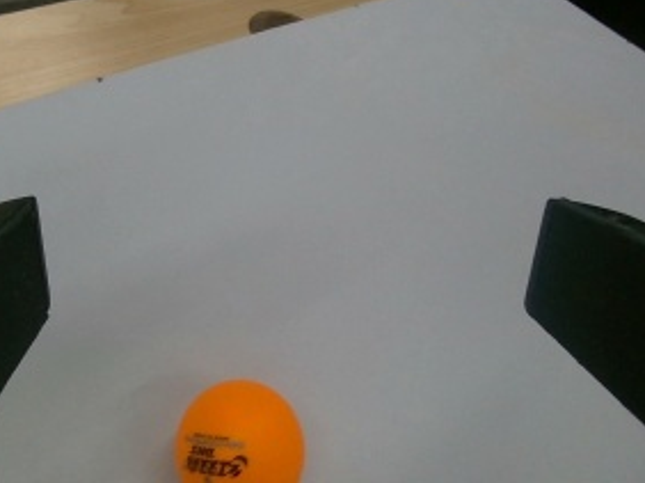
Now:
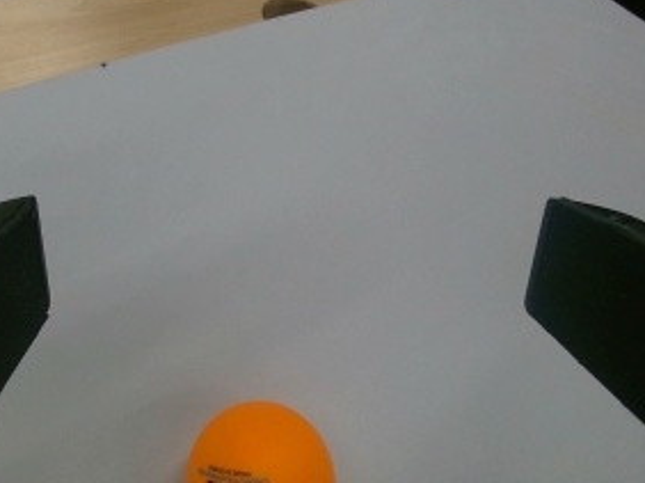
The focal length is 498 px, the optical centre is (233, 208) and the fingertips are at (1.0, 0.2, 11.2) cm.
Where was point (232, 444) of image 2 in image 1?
[214, 415]
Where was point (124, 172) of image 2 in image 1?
[119, 180]
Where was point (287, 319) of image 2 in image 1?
[270, 311]
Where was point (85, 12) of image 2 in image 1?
[82, 28]
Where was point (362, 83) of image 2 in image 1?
[343, 93]
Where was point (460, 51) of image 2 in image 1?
[437, 61]
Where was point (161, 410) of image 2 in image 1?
[152, 392]
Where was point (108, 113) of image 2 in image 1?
[104, 125]
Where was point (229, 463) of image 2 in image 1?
[211, 430]
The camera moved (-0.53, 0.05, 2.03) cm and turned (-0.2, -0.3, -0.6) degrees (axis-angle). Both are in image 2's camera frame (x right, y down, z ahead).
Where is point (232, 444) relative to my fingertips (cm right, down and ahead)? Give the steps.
In image 1: (214, 415)
Lens distortion: small
With the camera's turn undone = (214, 415) rotated by (0.2, 0.3, 0.6) degrees = (214, 413)
Shift in y = 413 - 444 = -31 px
Pixels from centre = 413 - 208 = 205 px
Depth = (focal length * move down - pixels from centre * move ahead) / shift = (498 * 0.05 - 205 * 2.03) / (-31) = (24.9 - 416.15) / (-31) = -391.25 / (-31) = 12.6 cm
Right of the camera = (x - centre x) * depth / focal length = (232 - 233) * 12.6 / 498 = 0.0 cm
Down from the camera = (y - centre y) * depth / focal length = (444 - 208) * 12.6 / 498 = 6.0 cm
Offset = (right, down, depth) - fingertips = (0.0, 6.0, 12.6) - (1.0, 0.2, 11.2) = (-1.0, 5.8, 1.4) cm
Is that point where the fingertips would close? no
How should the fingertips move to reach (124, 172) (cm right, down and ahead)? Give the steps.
In image 1: (119, 180)
Lens distortion: small
With the camera's turn undone = (119, 180) rotated by (0.2, 0.3, 0.6) degrees = (122, 177)
Shift in y = 177 - 172 = 5 px, too small to triangulate
Depth ~ 21.3 cm
Right of the camera = (x - centre x) * depth / focal length = (124 - 233) * 21.3 / 498 = -4.7 cm
Down from the camera = (y - centre y) * depth / focal length = (172 - 208) * 21.3 / 498 = -1.5 cm
Offset = (right, down, depth) - fingertips = (-4.7, -1.5, 21.3) - (1.0, 0.2, 11.2) = (-5.7, -1.7, 10.1) cm
Is that point where the fingertips would close? no
